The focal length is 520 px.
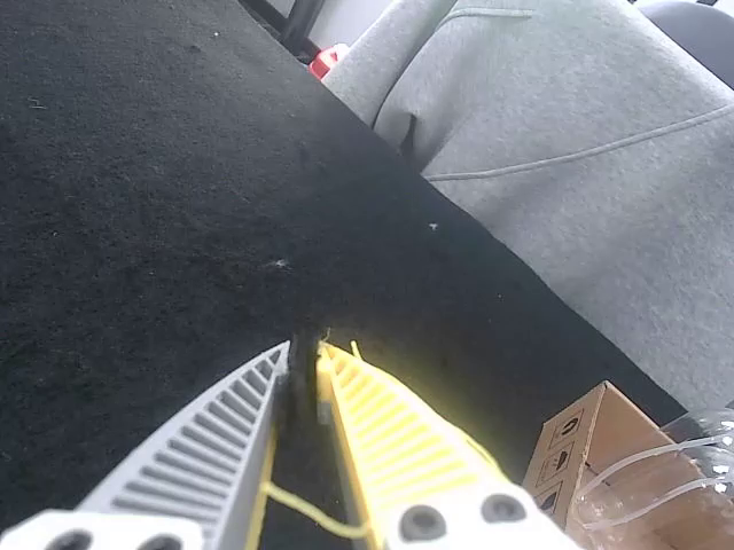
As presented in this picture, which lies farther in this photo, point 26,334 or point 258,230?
point 258,230

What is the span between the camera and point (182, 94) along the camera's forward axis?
0.363m

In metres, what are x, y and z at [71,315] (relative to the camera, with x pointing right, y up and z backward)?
(-0.117, -0.019, -0.217)

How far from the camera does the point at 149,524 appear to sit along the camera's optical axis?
7.1 cm

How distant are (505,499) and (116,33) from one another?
401 millimetres

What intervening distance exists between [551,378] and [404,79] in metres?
0.325

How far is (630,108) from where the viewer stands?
1.499 ft

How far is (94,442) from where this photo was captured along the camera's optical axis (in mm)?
191

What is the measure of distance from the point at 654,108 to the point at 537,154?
10.0 centimetres

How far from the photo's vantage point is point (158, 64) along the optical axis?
0.372 m

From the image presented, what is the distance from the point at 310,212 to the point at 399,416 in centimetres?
25.5

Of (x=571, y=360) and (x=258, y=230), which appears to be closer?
(x=258, y=230)

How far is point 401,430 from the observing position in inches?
4.08

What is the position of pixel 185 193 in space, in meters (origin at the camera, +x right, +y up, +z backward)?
(-0.097, 0.045, -0.300)

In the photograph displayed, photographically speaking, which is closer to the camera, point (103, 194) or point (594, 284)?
point (103, 194)

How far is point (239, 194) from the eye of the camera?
32.4 cm

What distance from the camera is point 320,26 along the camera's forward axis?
2.660m
